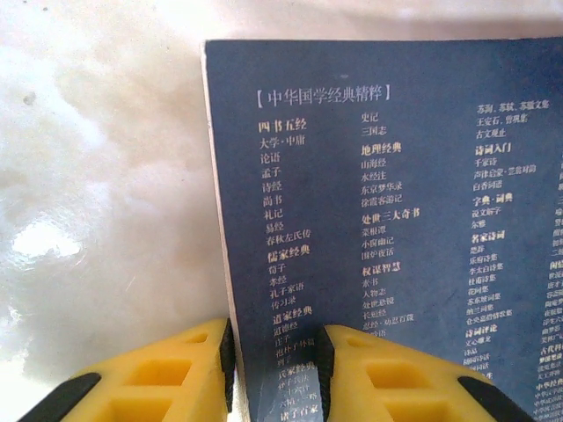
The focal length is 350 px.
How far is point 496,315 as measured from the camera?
0.109 metres

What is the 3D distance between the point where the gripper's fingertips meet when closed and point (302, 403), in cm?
2.2

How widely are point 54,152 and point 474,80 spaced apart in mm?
103

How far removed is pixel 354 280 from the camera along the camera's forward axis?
0.306ft

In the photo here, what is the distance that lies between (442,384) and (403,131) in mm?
58

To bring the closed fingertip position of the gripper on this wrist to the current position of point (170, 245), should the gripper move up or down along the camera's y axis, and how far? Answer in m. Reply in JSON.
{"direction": "up", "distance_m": 0.026}

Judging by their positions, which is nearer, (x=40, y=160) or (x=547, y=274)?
(x=40, y=160)

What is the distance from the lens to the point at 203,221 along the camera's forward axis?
0.283 ft

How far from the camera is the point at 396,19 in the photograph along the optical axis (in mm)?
86

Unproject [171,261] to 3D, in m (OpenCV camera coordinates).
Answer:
(-0.026, 0.012, 0.087)

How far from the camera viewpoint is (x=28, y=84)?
7.2 cm

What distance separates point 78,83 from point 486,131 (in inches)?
4.02

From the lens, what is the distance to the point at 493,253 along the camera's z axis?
104 millimetres

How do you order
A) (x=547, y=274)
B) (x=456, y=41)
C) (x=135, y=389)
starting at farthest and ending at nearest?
(x=547, y=274) → (x=456, y=41) → (x=135, y=389)

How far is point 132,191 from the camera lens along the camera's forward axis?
81 millimetres

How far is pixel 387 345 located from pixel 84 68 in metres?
0.090

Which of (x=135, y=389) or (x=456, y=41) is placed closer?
(x=135, y=389)

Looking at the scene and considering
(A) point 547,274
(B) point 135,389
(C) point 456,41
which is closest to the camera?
(B) point 135,389

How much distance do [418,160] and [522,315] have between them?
2.66 inches

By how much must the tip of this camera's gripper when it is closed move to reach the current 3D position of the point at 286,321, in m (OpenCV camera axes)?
(0.002, -0.006, -0.003)

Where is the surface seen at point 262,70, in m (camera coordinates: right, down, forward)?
(-0.003, -0.032, 0.077)

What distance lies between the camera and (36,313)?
82 millimetres

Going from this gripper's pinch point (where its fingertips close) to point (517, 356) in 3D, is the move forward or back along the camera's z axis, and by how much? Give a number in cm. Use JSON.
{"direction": "forward", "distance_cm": 2.2}

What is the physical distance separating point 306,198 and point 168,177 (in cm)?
3.4

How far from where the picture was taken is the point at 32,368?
0.085m

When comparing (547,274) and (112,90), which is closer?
(112,90)

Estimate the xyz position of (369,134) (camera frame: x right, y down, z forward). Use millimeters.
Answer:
(23, -20, 86)
